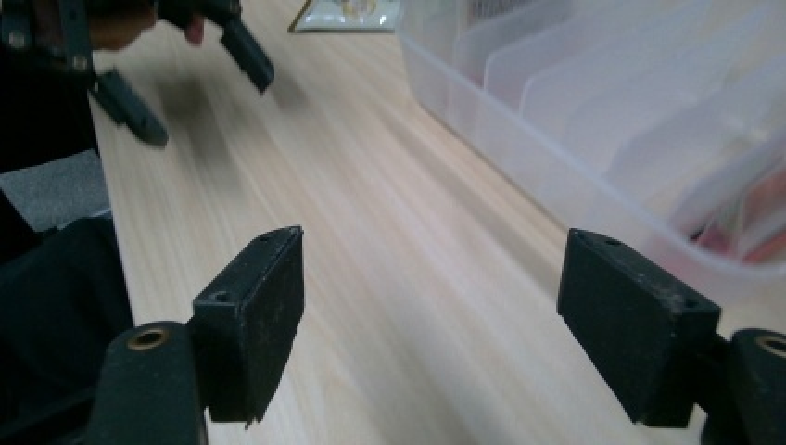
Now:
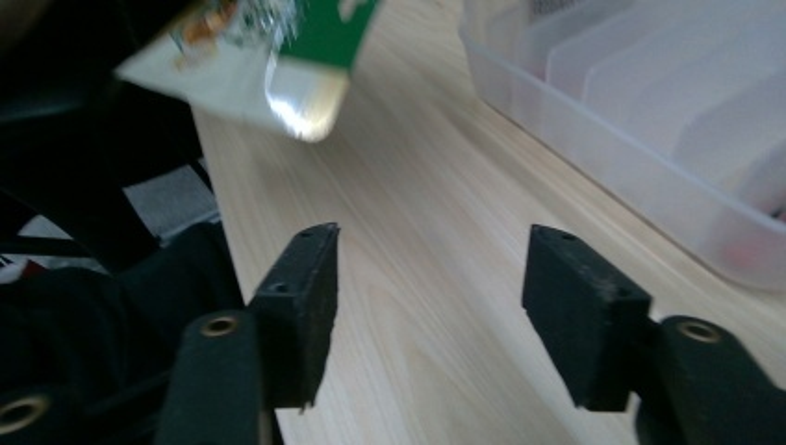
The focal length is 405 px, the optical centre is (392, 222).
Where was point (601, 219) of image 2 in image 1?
[533, 236]
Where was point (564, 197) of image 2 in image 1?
[497, 210]
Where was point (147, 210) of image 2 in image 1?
[41, 197]
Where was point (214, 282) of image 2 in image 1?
[103, 292]
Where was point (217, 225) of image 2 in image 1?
[110, 223]
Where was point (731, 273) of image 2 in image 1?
hidden
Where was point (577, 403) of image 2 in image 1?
on the gripper
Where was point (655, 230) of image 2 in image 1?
hidden
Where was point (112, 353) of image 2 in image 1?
out of view
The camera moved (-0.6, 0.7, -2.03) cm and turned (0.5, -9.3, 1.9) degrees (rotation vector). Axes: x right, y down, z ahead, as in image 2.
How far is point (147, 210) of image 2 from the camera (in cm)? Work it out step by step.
Match in image 1: (41, 197)
Lens distortion: small
Corrected for the turn = (41, 197) rotated by (-0.5, 9.3, -1.9) degrees = (142, 212)
Parallax in x = 142 - 147 = -5 px, too small to triangulate
Depth ≈ 135.8 cm
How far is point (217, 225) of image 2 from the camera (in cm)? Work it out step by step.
Match in image 1: (110, 223)
Lens distortion: small
Corrected for the turn = (110, 223) rotated by (-0.5, 9.3, -1.9) degrees = (199, 234)
Parallax in x = 199 - 217 = -18 px
Pixels from centre = 199 - 392 = -193 px
Depth = (focal length * move right - pixels from centre * move ahead) / parallax = (405 * (-0.6) - (-193) * (-2.03)) / (-18) = (-243 - 391.79) / (-18) = -634.79 / (-18) = 35.3 cm
